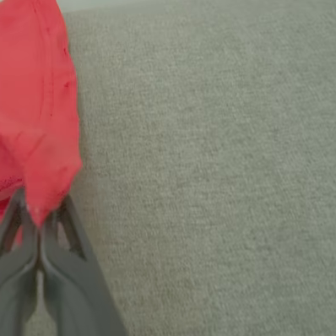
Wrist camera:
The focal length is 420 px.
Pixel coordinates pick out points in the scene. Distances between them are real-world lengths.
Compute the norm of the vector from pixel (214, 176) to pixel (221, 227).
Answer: 2.6 centimetres.
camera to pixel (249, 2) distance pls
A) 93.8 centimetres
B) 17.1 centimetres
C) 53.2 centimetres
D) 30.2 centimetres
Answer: D) 30.2 centimetres
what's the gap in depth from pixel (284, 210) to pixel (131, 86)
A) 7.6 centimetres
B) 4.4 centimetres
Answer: B) 4.4 centimetres
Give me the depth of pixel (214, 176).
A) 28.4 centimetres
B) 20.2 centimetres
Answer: B) 20.2 centimetres
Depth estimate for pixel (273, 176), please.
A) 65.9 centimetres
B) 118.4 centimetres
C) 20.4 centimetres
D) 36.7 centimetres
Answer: C) 20.4 centimetres
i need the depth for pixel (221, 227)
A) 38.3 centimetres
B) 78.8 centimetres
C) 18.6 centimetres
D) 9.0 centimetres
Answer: C) 18.6 centimetres
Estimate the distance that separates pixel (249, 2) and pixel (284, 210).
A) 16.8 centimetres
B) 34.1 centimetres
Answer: A) 16.8 centimetres
